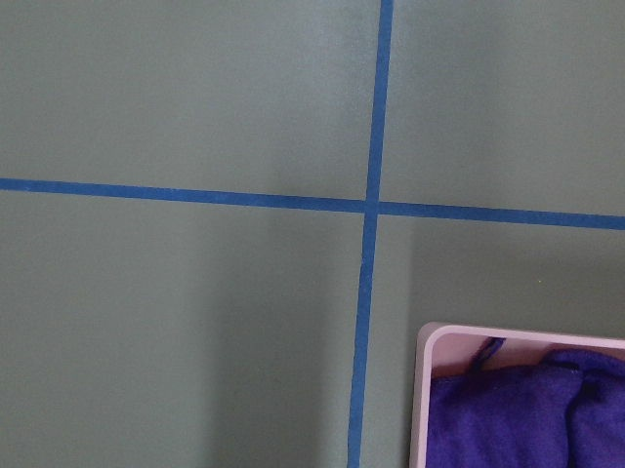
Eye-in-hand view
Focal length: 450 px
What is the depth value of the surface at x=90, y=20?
Its depth is about 0.389m.
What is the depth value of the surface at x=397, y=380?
Its depth is about 0.338m.
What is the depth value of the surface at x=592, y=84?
Its depth is about 0.339m.
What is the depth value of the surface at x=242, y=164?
Its depth is about 0.364m.
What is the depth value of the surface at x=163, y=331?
Its depth is about 0.360m.
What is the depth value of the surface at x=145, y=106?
Its depth is about 0.377m.
